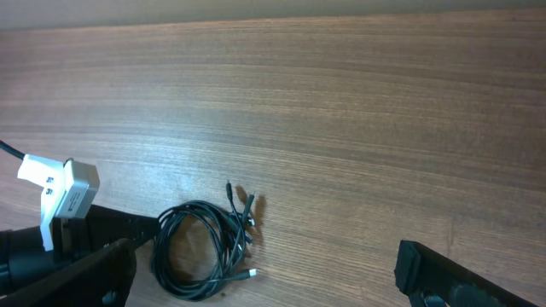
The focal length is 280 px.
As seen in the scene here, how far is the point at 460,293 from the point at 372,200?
9.92 inches

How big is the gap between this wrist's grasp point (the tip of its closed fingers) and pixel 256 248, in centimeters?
23.9

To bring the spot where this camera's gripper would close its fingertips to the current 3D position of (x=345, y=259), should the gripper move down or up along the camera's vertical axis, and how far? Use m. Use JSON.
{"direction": "down", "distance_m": 0.079}

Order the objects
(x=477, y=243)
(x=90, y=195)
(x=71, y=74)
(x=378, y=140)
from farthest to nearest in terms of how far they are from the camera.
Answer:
(x=71, y=74), (x=378, y=140), (x=477, y=243), (x=90, y=195)

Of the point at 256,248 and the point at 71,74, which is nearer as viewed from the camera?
the point at 256,248

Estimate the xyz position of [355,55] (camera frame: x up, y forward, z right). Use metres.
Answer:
(0.137, 0.389, 0.120)

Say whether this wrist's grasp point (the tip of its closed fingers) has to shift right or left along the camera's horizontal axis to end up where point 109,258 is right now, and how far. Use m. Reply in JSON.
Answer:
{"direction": "left", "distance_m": 0.047}

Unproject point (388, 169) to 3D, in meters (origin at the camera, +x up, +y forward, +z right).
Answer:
(-0.019, 0.319, 0.137)

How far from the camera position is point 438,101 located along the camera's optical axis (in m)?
0.34

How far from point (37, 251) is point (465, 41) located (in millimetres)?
531

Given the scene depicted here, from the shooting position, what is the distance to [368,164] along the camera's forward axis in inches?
12.86

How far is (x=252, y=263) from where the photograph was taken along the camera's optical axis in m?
0.32

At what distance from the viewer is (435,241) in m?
0.28

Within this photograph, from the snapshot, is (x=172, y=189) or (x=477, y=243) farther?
(x=172, y=189)

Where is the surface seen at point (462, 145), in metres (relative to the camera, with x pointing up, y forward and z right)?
(0.008, 0.309, 0.217)

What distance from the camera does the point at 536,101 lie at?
308 mm

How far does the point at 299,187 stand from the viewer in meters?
0.34

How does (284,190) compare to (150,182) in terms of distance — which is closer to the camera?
(284,190)

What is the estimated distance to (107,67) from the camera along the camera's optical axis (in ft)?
1.68

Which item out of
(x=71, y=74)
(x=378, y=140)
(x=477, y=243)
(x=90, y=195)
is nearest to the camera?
(x=90, y=195)

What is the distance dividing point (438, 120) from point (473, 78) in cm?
7.2

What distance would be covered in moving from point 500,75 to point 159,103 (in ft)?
1.54

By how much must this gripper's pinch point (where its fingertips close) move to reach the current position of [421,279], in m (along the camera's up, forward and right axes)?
(-0.004, -0.010, 0.047)

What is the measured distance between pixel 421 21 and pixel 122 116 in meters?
0.48

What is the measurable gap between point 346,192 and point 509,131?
0.623ft

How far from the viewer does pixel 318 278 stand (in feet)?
0.96

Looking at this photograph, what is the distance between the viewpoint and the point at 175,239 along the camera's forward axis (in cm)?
35.1
